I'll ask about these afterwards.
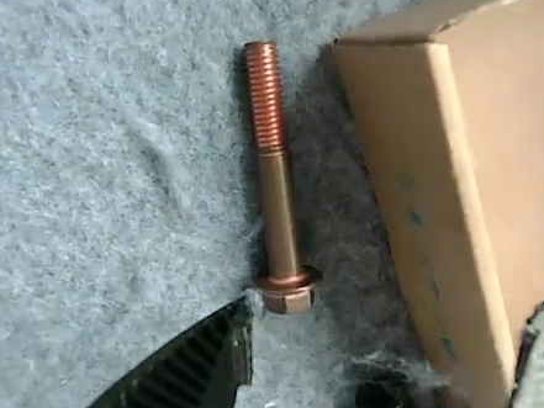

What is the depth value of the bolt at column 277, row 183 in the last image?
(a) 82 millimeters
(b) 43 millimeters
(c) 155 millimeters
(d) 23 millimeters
(c) 155 millimeters
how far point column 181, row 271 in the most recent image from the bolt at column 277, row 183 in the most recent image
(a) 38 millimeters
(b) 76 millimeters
(a) 38 millimeters
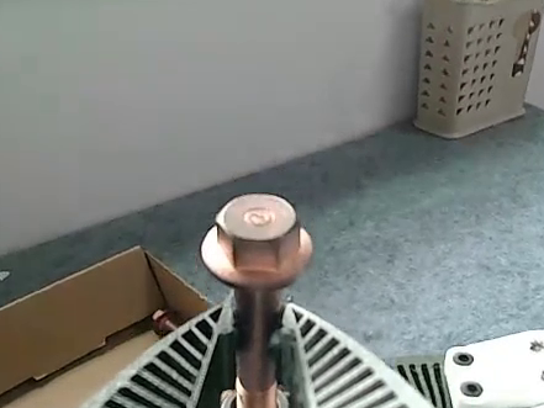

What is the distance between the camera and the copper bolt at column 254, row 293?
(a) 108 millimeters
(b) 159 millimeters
(a) 108 millimeters
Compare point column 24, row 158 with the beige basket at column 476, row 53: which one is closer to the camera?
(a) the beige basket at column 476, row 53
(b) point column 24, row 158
(b) point column 24, row 158
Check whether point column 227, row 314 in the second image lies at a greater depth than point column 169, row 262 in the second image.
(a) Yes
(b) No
(b) No
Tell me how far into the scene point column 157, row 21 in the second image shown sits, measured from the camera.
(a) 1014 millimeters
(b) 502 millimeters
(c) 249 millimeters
(b) 502 millimeters
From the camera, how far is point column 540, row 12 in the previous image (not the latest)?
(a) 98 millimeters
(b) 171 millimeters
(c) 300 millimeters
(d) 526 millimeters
(b) 171 millimeters
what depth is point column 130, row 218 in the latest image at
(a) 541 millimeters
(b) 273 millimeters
(a) 541 millimeters
